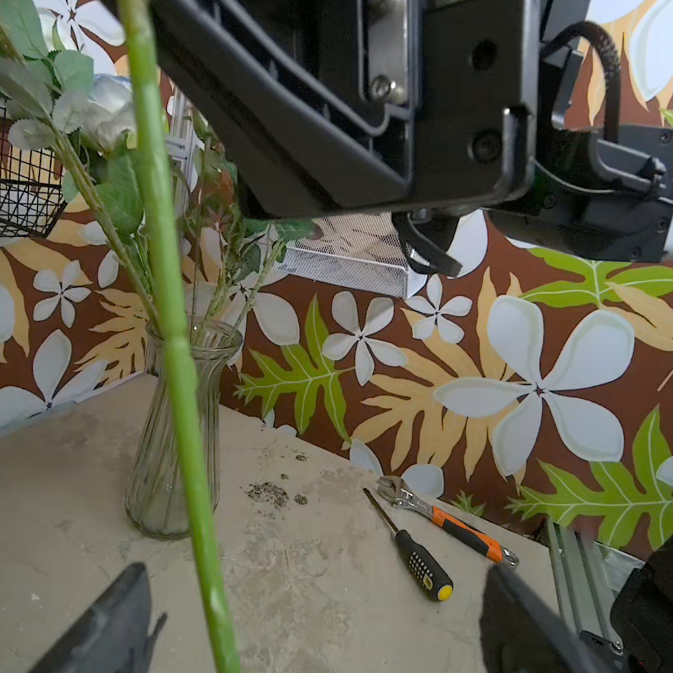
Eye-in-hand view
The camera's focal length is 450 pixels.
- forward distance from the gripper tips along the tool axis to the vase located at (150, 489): 298 mm
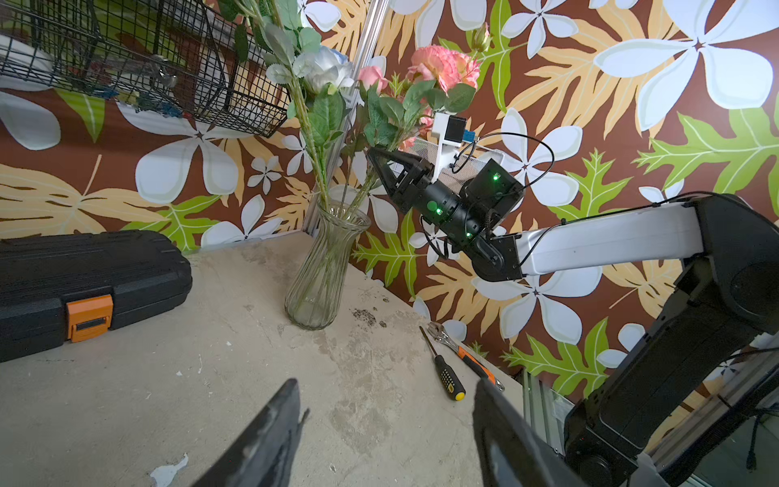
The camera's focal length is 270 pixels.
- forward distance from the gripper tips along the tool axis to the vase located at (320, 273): 354 mm
